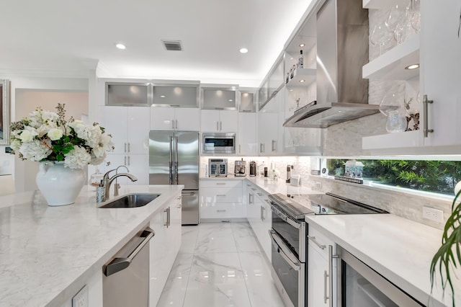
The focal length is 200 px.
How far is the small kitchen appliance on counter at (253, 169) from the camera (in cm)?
425.8
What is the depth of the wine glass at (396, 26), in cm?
118.0
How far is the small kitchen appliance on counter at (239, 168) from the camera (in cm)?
433.6
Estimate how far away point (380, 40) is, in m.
1.330
